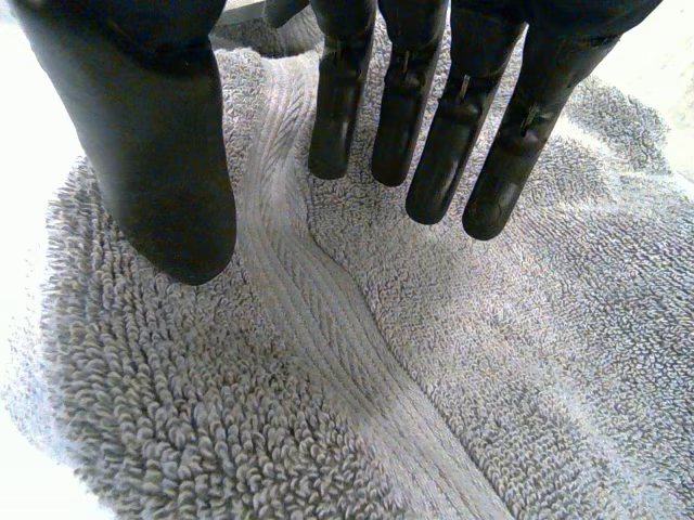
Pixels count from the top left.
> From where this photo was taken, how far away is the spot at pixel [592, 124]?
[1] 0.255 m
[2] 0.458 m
1
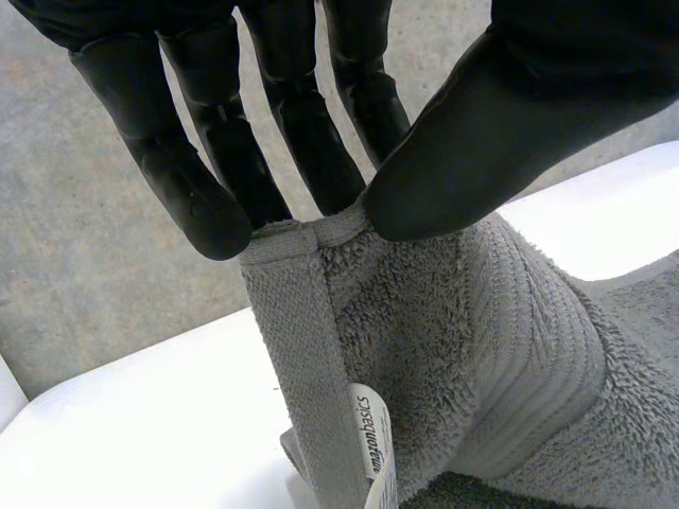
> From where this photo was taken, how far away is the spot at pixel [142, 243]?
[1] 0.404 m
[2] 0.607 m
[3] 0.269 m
2
